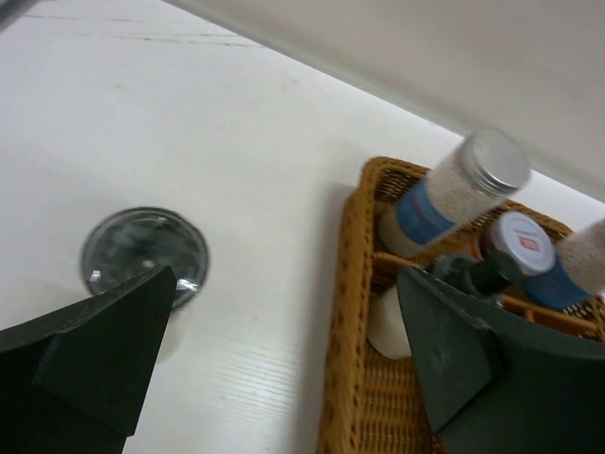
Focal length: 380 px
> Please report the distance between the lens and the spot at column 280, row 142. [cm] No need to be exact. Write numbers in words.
Forty-five centimetres
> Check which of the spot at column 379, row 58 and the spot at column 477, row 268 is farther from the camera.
The spot at column 379, row 58
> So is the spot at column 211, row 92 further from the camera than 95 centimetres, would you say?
No
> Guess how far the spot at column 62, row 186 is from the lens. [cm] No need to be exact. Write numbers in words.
Thirty-three centimetres
